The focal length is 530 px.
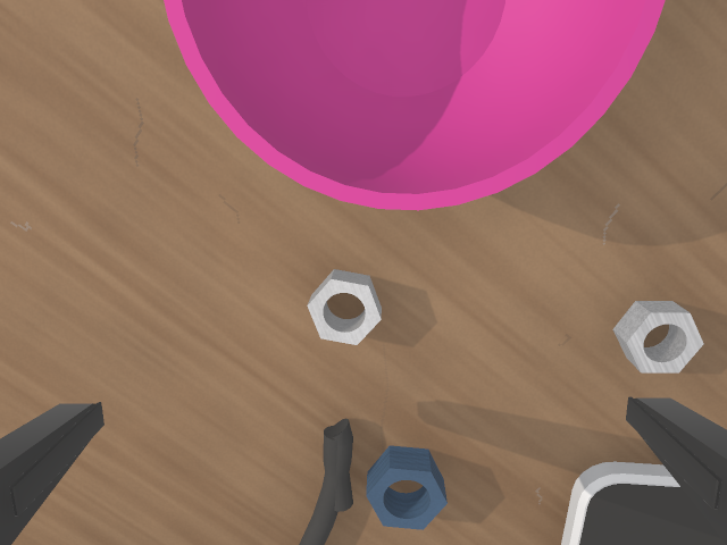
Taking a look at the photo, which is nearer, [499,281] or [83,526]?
[499,281]

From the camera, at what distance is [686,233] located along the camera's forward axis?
0.129 metres

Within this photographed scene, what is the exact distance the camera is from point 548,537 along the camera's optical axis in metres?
0.158

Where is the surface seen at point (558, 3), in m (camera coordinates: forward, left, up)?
(0.105, -0.038, 0.053)

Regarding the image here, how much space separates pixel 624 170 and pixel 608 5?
0.043 meters

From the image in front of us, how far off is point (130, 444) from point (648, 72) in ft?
0.547

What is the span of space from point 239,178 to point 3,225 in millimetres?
63

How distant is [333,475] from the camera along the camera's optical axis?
0.481 feet

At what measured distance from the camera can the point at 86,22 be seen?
121mm

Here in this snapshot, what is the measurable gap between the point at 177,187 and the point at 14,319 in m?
0.061

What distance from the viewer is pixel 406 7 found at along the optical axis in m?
0.113

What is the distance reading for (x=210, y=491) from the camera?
0.158 m

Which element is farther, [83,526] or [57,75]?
[83,526]

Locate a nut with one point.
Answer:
(340, 325)

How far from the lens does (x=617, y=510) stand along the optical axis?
145 mm

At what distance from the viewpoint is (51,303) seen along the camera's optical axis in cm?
14.2

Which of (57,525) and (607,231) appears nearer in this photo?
(607,231)

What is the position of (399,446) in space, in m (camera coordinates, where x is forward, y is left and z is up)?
(0.150, -0.010, -0.050)
